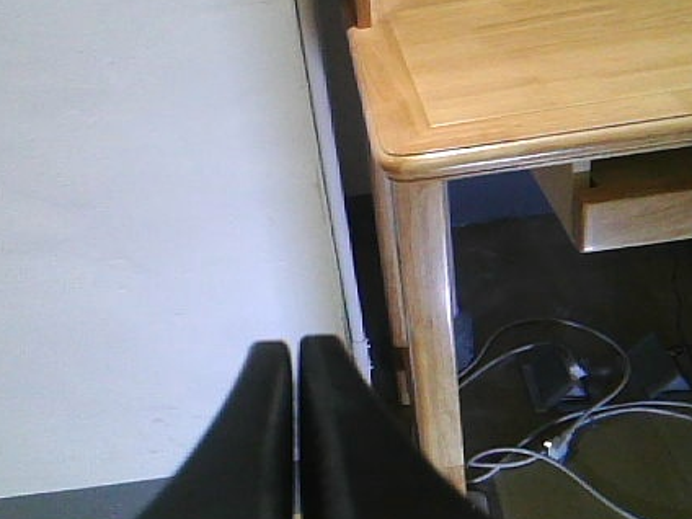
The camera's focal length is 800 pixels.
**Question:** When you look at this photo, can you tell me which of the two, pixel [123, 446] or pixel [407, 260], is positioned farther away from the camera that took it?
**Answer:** Pixel [123, 446].

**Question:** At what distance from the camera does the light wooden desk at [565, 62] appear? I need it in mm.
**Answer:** About 688 mm.

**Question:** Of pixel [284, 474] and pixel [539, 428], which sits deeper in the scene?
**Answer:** Pixel [539, 428].

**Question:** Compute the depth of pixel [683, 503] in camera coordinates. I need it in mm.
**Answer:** About 1232 mm.

